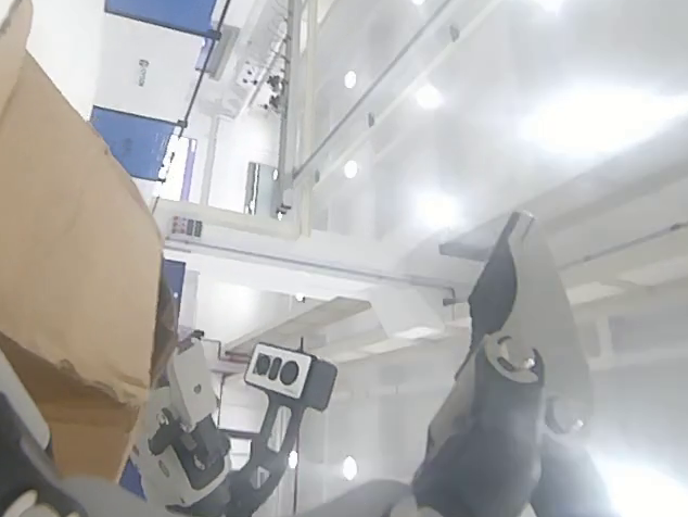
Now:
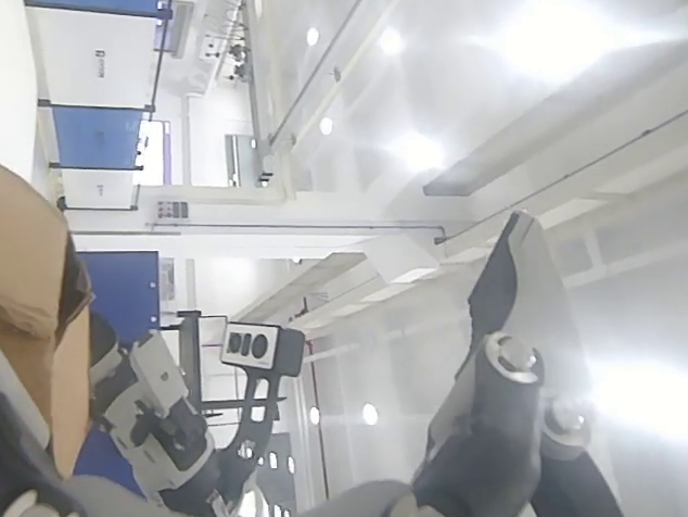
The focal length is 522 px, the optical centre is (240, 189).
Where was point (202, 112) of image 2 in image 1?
[230, 136]
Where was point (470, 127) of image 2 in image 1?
[495, 193]
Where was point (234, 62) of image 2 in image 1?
[271, 92]
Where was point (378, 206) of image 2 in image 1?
[390, 257]
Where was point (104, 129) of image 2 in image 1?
[133, 137]
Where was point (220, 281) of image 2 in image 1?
[221, 306]
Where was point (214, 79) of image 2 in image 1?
[247, 106]
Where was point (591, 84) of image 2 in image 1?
[625, 169]
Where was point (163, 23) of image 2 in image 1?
[209, 44]
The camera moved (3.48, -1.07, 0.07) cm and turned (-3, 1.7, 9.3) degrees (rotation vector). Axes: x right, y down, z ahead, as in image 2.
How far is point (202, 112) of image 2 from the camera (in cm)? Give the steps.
Same point in image 1: (230, 136)
Lens distortion: small
Corrected for the turn = (230, 136) rotated by (3, -1.7, -9.3) degrees = (204, 112)
Disparity in x = 204 - 202 = 2 px, too small to triangulate
Depth ≈ 716.0 cm
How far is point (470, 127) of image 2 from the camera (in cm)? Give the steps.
Same point in image 1: (495, 193)
Lens distortion: small
Corrected for the turn = (495, 193) rotated by (3, -1.7, -9.3) degrees = (472, 126)
Disparity in x = 472 - 470 = 2 px, too small to triangulate
Depth ≈ 508.8 cm
